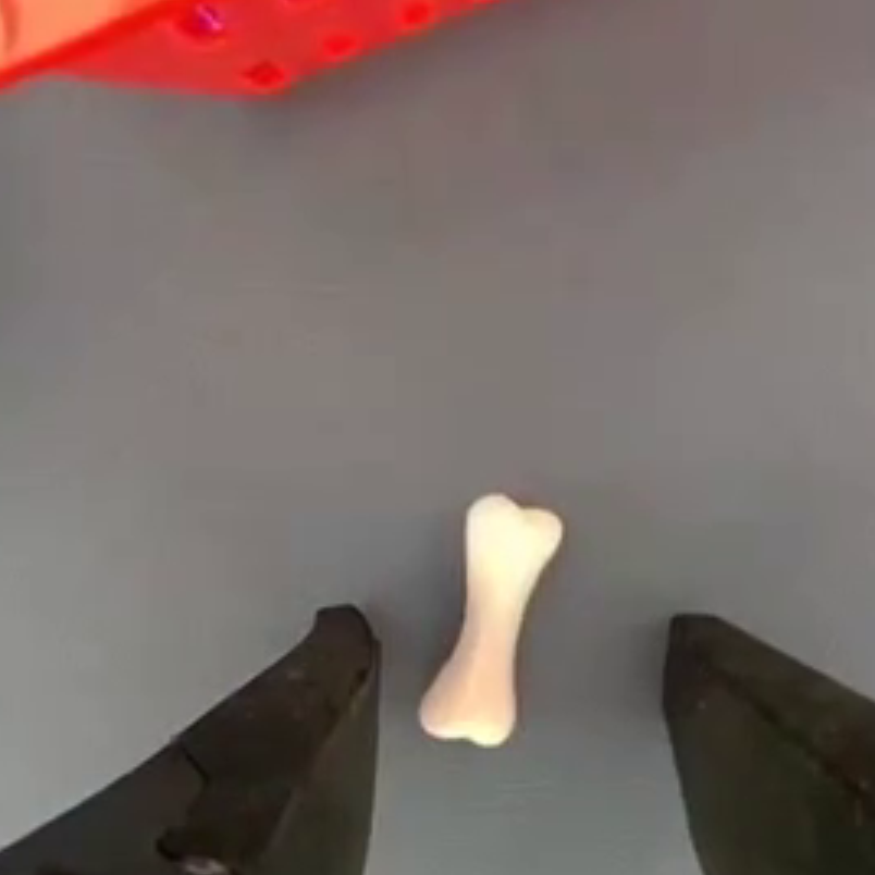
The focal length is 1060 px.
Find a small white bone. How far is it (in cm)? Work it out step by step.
Position in the image: (488, 618)
Endpoints: (463, 738), (520, 503)
Span in pixels = √((520 − 463)² + (738 − 503)²) = 242 px
True span ≈ 2.3 cm
Depth = focal length × true span ÷ span in pixels = 1060 × 2.3 ÷ 242 = 10.1 cm
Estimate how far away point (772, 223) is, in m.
0.098
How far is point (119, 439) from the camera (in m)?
0.106
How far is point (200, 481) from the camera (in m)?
0.106
